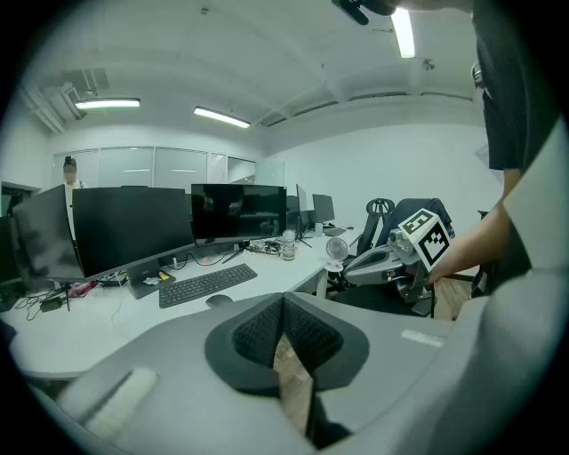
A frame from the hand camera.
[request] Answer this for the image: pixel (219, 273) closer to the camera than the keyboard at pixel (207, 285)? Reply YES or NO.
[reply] NO
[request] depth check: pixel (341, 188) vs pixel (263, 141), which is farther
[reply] pixel (263, 141)
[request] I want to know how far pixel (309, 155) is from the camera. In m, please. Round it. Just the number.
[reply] 3.0
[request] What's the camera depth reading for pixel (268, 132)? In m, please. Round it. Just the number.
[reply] 3.8
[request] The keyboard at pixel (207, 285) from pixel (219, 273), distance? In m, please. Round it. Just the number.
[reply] 0.1
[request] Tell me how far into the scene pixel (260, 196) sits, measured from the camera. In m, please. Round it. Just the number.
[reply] 0.9
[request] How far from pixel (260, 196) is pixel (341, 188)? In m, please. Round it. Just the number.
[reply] 2.3
